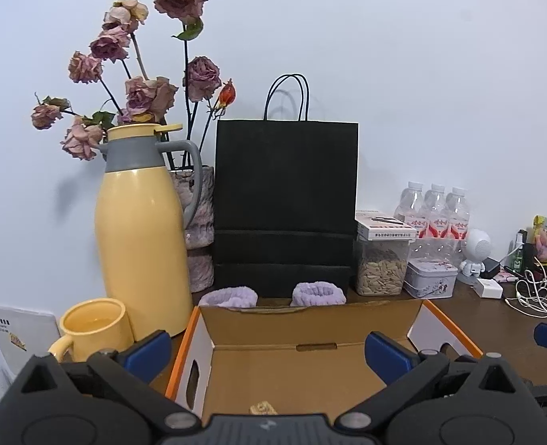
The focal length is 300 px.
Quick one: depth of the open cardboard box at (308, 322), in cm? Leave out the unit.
38.3
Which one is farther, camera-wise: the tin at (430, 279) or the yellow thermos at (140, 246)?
tin
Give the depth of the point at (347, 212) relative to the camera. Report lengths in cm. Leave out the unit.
52.2
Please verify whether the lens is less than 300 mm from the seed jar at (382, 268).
No.
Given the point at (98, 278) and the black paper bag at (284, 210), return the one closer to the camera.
black paper bag at (284, 210)
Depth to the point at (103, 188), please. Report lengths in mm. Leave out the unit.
364
